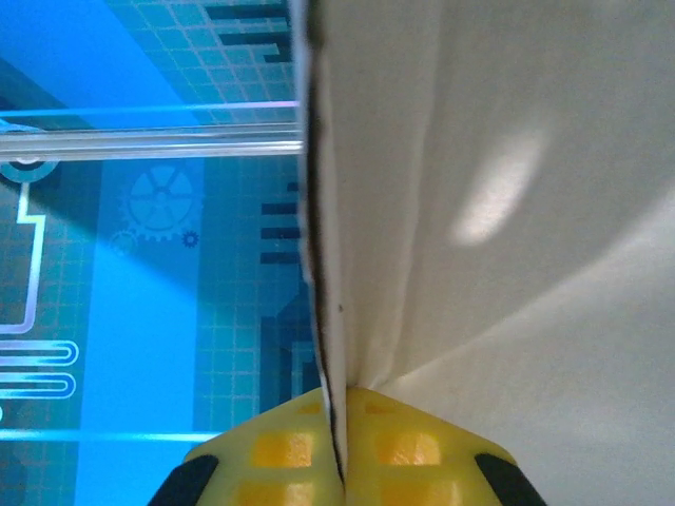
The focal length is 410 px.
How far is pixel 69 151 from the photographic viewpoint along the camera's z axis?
735 millimetres

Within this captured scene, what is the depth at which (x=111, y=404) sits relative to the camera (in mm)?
679

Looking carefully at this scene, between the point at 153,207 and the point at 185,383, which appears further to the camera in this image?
the point at 153,207

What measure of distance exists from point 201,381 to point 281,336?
0.149m

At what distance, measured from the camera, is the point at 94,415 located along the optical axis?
0.678 meters

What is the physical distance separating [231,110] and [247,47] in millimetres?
161

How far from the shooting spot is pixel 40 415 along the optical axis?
2.237ft

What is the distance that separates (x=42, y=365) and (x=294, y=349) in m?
0.433

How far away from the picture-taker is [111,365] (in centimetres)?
68.9

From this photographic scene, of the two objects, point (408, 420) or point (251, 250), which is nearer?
point (408, 420)

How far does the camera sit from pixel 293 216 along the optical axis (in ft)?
2.334

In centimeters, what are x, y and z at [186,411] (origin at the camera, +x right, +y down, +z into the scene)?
(-25.0, 25.3, 67.1)

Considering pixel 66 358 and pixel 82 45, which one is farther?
pixel 66 358

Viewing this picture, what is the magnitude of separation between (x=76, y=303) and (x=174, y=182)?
0.878 feet

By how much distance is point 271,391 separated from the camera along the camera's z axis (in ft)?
2.198

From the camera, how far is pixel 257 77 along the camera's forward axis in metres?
0.573

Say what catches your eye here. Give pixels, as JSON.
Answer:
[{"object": "thin cardboard panel", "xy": [475, 211]}]

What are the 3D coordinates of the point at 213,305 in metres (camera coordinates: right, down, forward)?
(-0.212, 0.081, 0.696)
